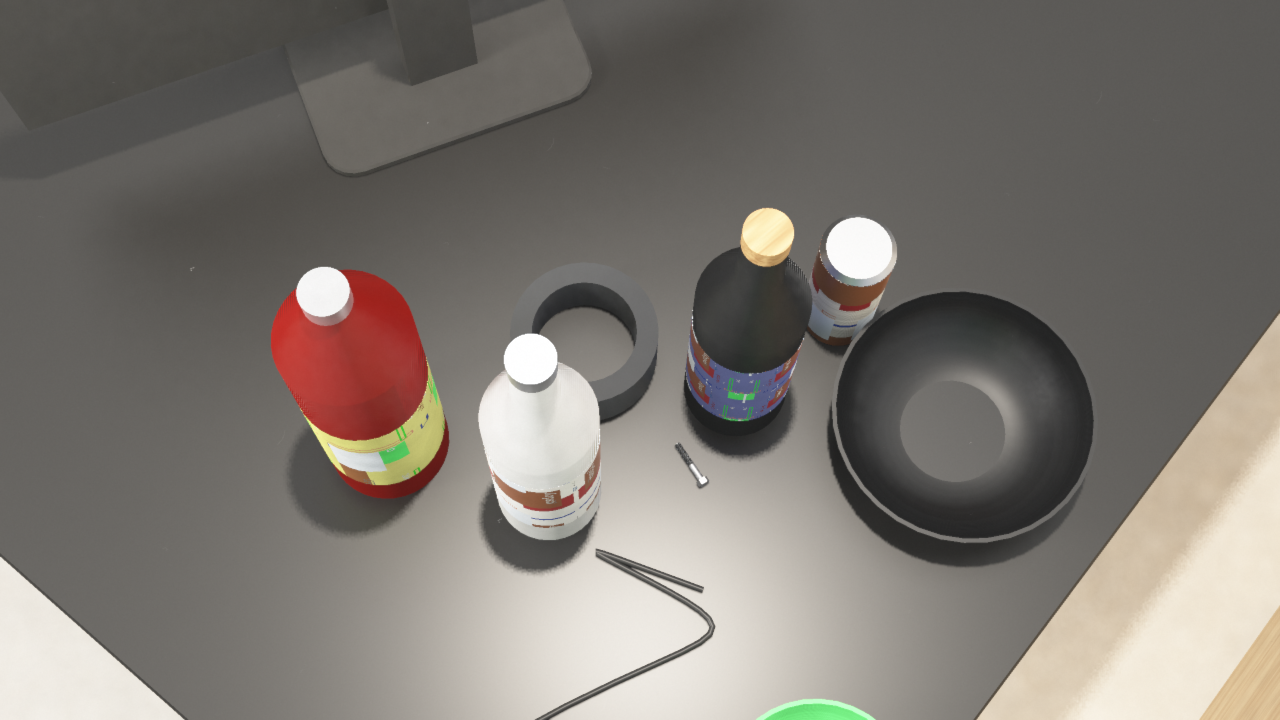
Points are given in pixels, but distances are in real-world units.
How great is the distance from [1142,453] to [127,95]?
0.79 metres

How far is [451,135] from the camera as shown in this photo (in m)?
1.36

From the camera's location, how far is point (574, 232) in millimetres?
1350

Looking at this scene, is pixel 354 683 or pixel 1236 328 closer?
pixel 354 683

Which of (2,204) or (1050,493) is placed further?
(2,204)

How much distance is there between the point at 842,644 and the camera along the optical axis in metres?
1.25

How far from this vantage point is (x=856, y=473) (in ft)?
4.08

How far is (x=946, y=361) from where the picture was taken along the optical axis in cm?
131.4

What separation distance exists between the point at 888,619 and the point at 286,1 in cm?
61.3

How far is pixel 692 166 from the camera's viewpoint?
53.87 inches

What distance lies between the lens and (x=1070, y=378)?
1277mm

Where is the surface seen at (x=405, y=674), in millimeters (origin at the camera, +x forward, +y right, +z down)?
(1242, -165, 221)

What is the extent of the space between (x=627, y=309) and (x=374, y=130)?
251 mm

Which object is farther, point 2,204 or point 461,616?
point 2,204

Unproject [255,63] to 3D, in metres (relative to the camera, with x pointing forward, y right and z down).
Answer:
(1.391, -0.303, -0.234)

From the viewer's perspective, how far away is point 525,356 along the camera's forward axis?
39.39 inches

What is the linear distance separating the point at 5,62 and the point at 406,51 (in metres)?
0.29

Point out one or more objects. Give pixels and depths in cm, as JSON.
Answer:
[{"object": "bottle", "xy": [747, 329], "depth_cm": 110.6}]
